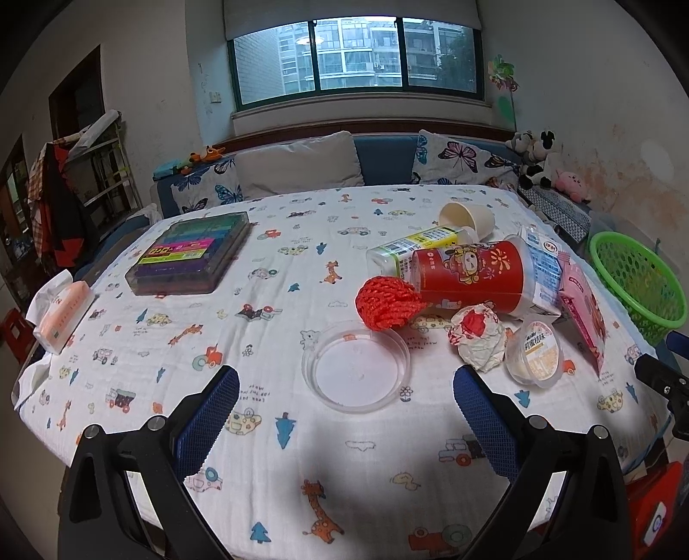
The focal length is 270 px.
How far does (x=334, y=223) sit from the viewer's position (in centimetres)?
47.3

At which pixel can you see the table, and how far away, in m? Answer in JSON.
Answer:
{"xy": [129, 345], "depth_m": 0.271}

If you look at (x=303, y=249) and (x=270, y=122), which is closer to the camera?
(x=303, y=249)

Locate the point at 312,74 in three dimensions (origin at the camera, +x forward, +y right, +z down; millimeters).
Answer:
(1542, -242, -1709)

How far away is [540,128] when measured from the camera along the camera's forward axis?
3.310ft

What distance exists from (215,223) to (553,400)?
0.560 metres

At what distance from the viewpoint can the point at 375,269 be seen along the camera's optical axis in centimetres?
29.5

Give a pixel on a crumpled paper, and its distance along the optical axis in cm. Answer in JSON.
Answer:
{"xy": [478, 336], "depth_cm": 19.9}

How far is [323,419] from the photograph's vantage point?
19.9 cm

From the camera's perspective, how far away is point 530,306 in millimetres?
218

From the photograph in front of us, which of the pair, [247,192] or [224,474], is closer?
[224,474]

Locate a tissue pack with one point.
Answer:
[58, 315]

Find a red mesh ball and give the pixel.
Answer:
[388,302]

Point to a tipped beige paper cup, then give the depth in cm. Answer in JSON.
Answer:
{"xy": [467, 218], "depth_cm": 33.6}

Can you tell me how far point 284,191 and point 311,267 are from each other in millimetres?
917

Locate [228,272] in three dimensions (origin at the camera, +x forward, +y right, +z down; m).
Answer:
(0.387, -0.179, -0.032)

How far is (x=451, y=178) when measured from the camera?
1.114 m

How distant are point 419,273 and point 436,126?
1.578 m

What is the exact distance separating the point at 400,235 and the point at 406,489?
360 mm

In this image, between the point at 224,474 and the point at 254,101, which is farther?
the point at 254,101

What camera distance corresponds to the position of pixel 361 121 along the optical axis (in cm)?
134.6

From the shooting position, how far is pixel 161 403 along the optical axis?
0.207 meters

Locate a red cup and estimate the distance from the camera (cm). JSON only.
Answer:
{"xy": [470, 274], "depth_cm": 21.9}
